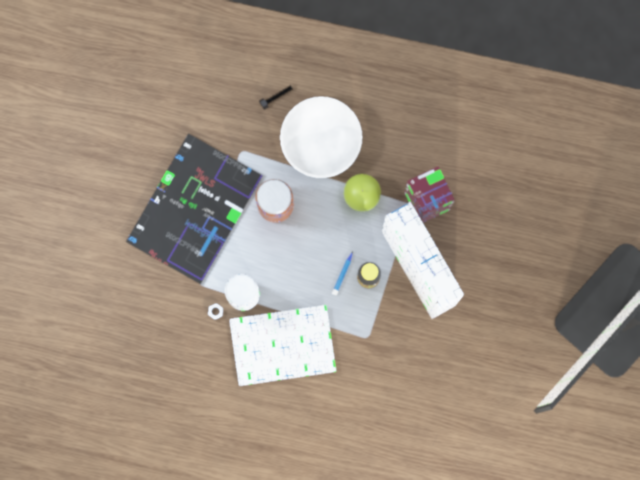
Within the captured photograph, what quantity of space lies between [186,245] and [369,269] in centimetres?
37.4

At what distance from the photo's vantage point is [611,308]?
482.3 centimetres

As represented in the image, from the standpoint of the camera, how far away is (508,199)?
4.85m

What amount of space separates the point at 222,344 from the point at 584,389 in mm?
695

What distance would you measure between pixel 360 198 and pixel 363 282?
6.55 inches

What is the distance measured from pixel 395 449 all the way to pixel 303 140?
24.28 inches

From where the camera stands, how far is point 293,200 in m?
4.82

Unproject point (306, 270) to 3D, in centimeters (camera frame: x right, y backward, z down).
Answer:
(-2.6, -484.1, 5.8)

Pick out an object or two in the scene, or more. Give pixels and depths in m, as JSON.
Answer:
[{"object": "bottle", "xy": [369, 275], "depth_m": 4.700}, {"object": "jar", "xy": [274, 200], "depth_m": 4.704}]

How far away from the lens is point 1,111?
4871 mm

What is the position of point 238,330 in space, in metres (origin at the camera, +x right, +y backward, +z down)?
(-0.155, -4.816, 0.172)

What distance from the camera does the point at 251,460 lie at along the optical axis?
4.81m

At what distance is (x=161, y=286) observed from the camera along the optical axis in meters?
4.84

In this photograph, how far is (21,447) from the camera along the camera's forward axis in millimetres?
4812

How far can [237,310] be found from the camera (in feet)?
15.86
